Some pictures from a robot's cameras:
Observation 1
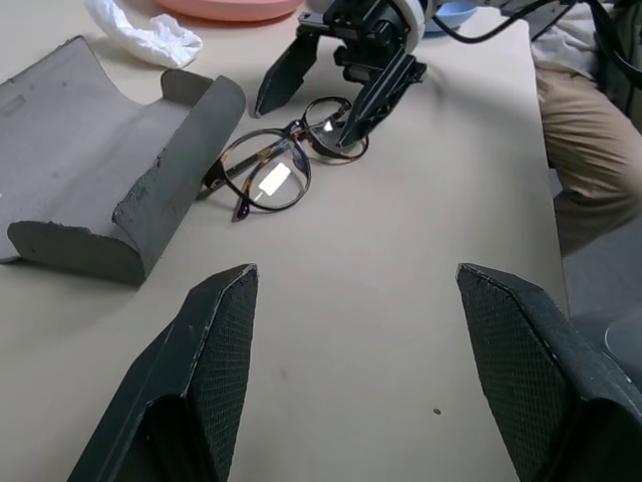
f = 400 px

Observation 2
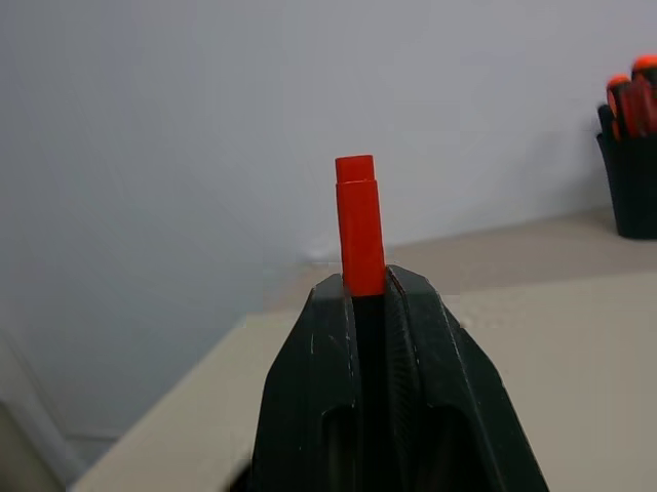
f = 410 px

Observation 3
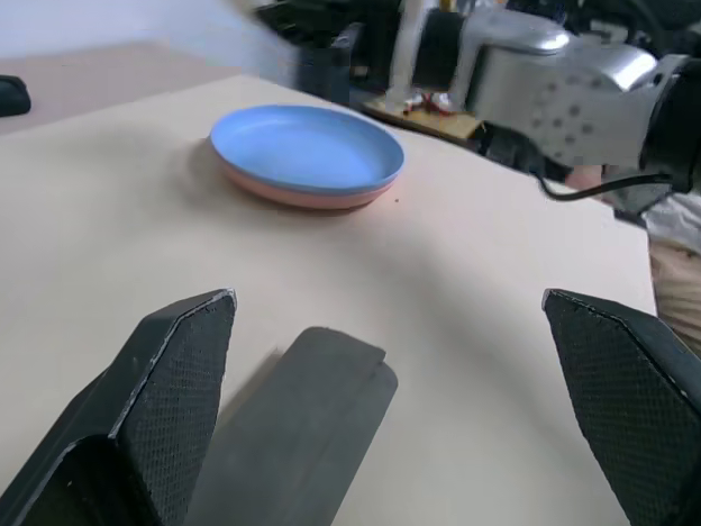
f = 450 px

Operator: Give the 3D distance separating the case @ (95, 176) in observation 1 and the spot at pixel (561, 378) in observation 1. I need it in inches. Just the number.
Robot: 9.5
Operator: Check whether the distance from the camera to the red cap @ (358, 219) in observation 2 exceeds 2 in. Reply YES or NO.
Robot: YES
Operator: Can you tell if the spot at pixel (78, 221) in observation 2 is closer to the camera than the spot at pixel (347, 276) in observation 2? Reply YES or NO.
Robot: NO
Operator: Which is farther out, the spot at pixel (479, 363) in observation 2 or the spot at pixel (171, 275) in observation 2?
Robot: spot at pixel (171, 275) in observation 2
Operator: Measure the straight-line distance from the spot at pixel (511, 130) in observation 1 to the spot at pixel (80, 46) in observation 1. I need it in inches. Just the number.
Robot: 12.3
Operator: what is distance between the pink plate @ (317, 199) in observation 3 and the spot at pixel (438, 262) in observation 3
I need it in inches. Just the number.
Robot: 4.6
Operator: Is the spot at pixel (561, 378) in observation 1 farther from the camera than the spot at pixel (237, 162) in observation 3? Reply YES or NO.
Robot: NO
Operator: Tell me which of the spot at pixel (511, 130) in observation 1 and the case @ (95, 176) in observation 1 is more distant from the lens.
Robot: spot at pixel (511, 130) in observation 1
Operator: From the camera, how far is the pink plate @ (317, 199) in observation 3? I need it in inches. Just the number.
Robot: 15.2
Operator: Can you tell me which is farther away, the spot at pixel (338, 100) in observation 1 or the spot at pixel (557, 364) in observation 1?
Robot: spot at pixel (338, 100) in observation 1
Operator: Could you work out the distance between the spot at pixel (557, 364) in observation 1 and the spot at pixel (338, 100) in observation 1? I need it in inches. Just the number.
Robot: 11.1
